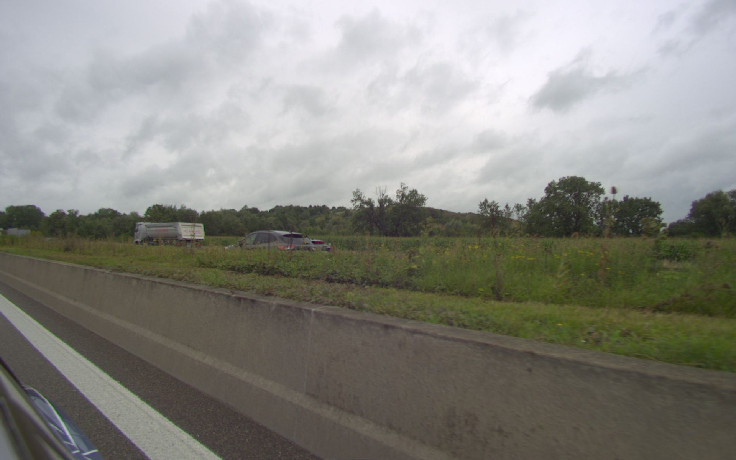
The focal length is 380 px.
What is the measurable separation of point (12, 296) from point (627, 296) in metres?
13.2

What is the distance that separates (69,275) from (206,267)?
8.66ft

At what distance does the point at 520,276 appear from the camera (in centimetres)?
377

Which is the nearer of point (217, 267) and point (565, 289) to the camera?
point (565, 289)

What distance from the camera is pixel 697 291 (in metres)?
2.80

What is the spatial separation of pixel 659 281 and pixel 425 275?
7.44 feet

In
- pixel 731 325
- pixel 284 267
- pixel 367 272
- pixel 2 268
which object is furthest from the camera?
pixel 2 268

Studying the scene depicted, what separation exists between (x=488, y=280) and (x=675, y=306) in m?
1.47

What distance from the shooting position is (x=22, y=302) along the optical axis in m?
8.95

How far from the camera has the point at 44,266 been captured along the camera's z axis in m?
8.93

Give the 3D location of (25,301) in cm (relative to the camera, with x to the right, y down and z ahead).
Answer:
(-796, 167, 905)

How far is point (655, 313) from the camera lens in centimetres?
256

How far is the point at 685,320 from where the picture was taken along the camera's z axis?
2343 mm

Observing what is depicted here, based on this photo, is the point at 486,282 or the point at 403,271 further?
the point at 403,271

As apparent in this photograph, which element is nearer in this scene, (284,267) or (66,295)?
(284,267)

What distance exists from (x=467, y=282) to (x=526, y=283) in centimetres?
56

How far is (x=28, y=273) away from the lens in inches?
399

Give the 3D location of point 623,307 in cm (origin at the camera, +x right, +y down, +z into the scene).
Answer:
(200, 59, 293)

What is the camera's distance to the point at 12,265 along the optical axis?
1207cm

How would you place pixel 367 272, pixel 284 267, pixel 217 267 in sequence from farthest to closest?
1. pixel 217 267
2. pixel 284 267
3. pixel 367 272

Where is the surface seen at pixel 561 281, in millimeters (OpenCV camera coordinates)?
(1803, 470, 3472)

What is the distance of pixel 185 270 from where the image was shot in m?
6.89

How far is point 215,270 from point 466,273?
14.3 ft
